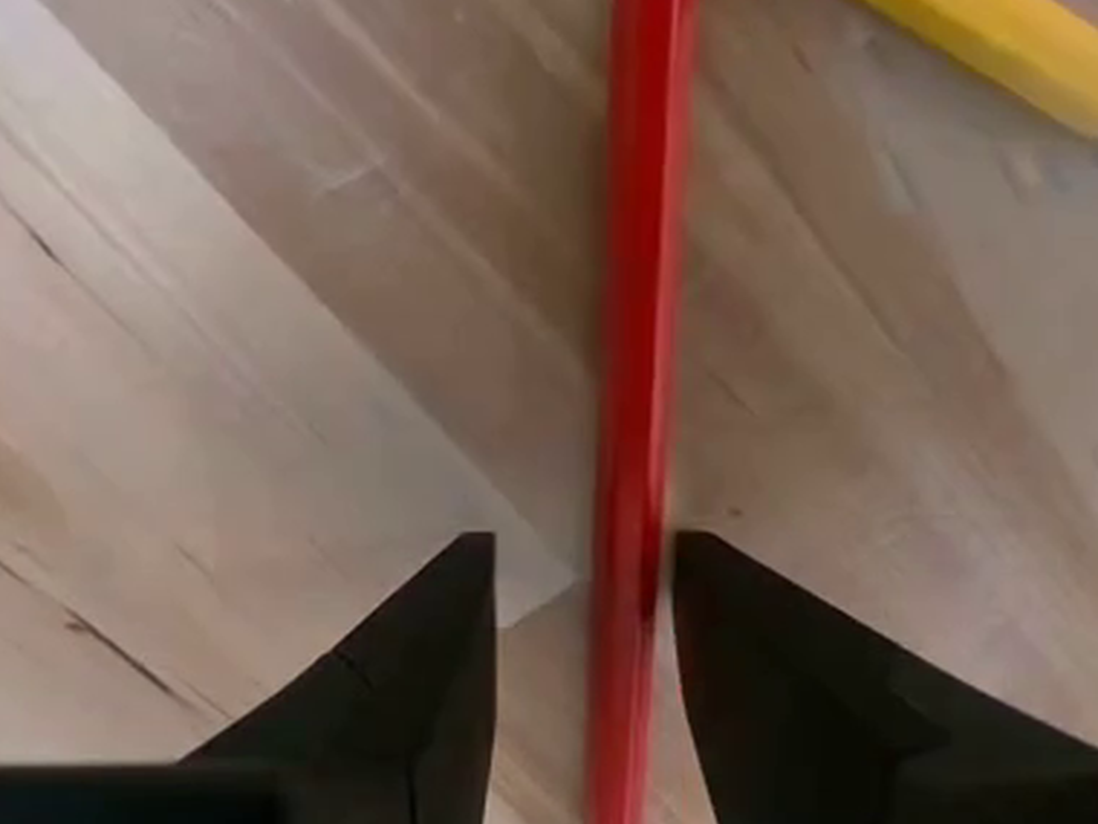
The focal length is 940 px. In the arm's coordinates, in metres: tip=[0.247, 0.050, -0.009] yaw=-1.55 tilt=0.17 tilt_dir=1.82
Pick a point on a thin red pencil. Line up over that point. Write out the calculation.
Thin red pencil: at (637, 322)
Where the gripper would land: (600, 568)
Offset right in the image: about 0.003 m
Offset up in the image: about 0.030 m
Image right, in the arm's axes = (cos(yaw), sin(yaw)) = (cos(-1.55), sin(-1.55)) = (0.021, -1.000)
Image up, in the arm's axes = (-sin(yaw), cos(yaw)) = (1.000, 0.021)
Move = offset right * image right + offset up * image up = 0.003 * (0.021, -1.000) + 0.030 * (1.000, 0.021) = (0.030, -0.002) m
New position = tip + move = (0.247, 0.050) + (0.030, -0.002) = (0.277, 0.048) m
Distance to move = sqrt(0.030^2 + (-0.002)^2) = 0.030 m
Lined up to begin with (within 0.02 m)? 0.030 >= 0.02, so no
